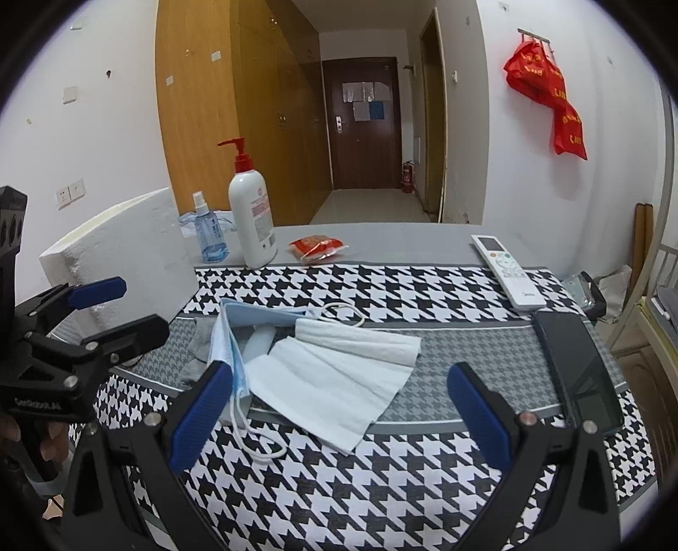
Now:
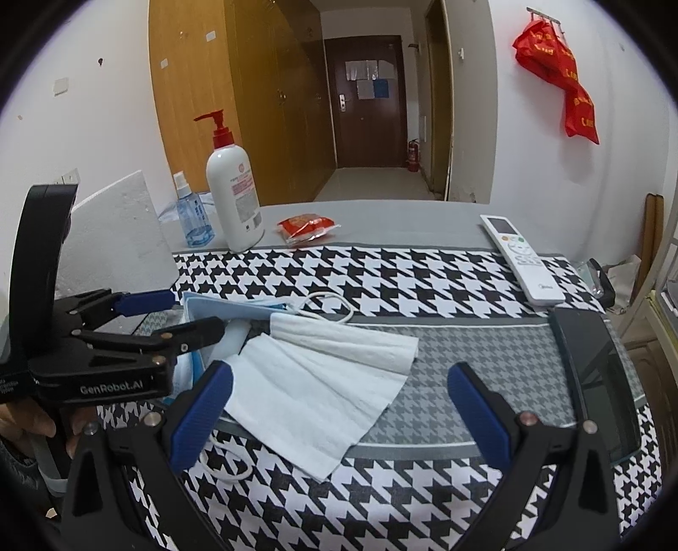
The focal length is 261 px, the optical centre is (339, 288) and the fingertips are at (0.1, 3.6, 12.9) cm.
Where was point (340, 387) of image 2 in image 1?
[359, 377]
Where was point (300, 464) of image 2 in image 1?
[329, 441]
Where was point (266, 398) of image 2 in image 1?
[296, 389]
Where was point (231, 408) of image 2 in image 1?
[266, 399]
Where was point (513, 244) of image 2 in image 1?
[500, 260]
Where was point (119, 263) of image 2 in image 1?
[147, 273]
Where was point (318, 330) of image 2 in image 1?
[338, 332]
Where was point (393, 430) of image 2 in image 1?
[404, 411]
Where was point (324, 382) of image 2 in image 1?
[346, 374]
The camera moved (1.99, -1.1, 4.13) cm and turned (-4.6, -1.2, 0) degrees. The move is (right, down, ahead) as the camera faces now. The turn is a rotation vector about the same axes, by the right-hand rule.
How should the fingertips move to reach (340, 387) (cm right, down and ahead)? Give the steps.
In image 1: (359, 377)
Lens distortion: small
Corrected for the turn = (359, 377) rotated by (4.6, 1.2, 0) degrees = (364, 354)
Shift in y = 354 - 387 = -33 px
Pixels from centre = 354 - 288 = 66 px
Depth = (focal length * move down - pixels from centre * move ahead) / shift = (261 * (-1.1) - 66 * 4.13) / (-33) = (-287.1 - 272.58) / (-33) = -559.68 / (-33) = 17.0 cm
Right of the camera ~ 0.0 cm
Down from the camera ~ 6.8 cm
Offset = (right, down, depth) - fingertips = (0.0, 6.8, 17.0) - (0.1, 3.6, 12.9) = (-0.1, 3.2, 4.1) cm
Between the fingers? no
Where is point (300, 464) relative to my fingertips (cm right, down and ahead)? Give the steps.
In image 1: (329, 441)
Lens distortion: too large to triangulate
Depth by eye ~ 12.6 cm
Right of the camera ~ -2.3 cm
Down from the camera ~ 10.3 cm
Offset = (right, down, depth) - fingertips = (-2.3, 10.3, 12.6) - (0.1, 3.6, 12.9) = (-2.4, 6.7, -0.3) cm
Between the fingers? no
